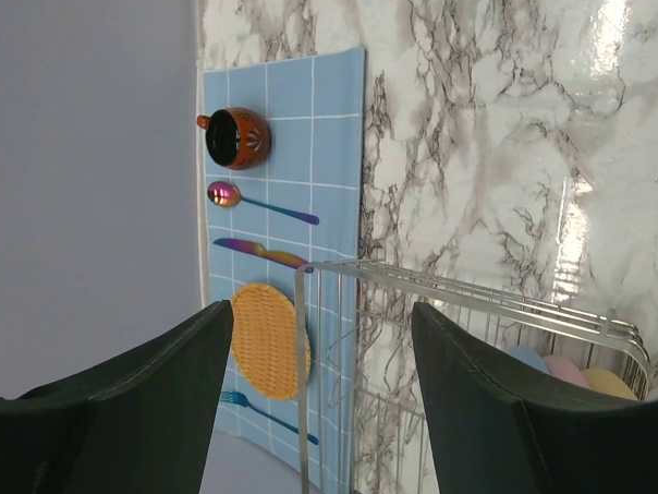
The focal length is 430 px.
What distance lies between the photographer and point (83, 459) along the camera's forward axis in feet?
0.210

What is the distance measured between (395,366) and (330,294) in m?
0.124

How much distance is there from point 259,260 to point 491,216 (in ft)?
1.153

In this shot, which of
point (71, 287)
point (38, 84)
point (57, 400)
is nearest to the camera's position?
point (57, 400)

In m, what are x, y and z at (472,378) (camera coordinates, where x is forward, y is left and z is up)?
(0.082, -0.028, -0.026)

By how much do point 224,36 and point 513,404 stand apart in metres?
0.671

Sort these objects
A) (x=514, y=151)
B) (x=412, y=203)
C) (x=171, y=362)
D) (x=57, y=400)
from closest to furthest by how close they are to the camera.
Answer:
(x=57, y=400)
(x=171, y=362)
(x=514, y=151)
(x=412, y=203)

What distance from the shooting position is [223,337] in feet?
0.455

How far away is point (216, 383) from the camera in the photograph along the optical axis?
0.130 m

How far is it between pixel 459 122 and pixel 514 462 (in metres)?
0.405

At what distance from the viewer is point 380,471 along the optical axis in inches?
21.90

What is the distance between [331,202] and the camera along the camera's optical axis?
537 millimetres

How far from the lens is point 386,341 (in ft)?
1.705

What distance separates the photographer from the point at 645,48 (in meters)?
0.322

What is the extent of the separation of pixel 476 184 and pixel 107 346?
575mm

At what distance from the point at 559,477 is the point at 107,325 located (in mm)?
697

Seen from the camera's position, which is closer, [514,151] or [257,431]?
[514,151]

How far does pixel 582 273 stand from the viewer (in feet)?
1.219

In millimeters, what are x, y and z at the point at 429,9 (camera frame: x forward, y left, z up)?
(425, -100, 236)

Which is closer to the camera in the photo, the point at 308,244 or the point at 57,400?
the point at 57,400

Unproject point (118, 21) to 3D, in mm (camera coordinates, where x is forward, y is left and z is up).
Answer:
(582, 283, 303)

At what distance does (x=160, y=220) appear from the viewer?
68.4 centimetres
